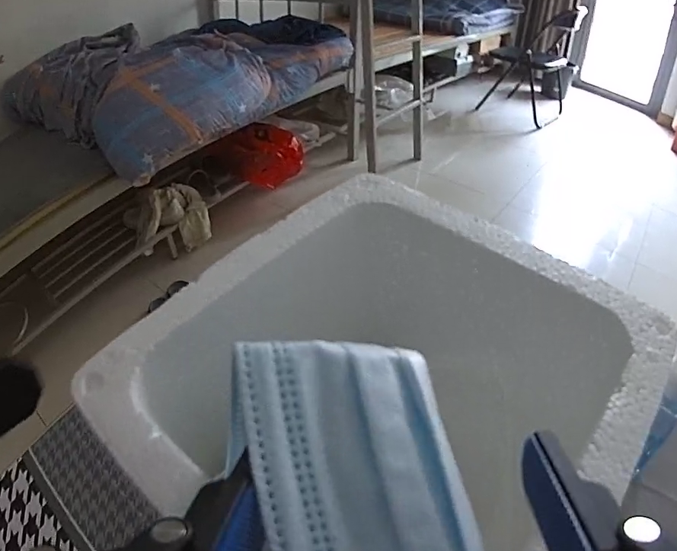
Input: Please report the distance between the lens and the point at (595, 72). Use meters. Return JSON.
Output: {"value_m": 2.949}
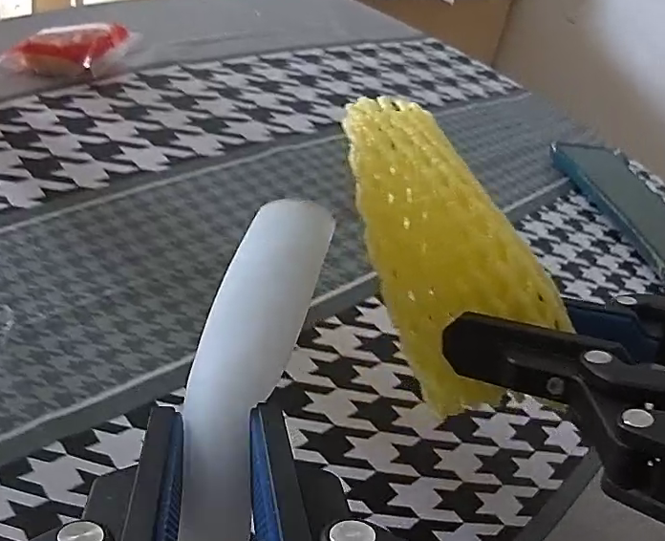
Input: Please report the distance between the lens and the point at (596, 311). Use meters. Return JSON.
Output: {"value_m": 0.167}
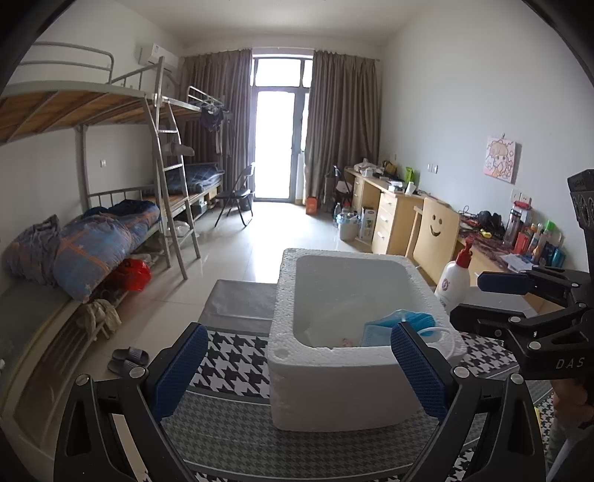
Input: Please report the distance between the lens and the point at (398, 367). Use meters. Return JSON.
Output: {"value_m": 0.144}
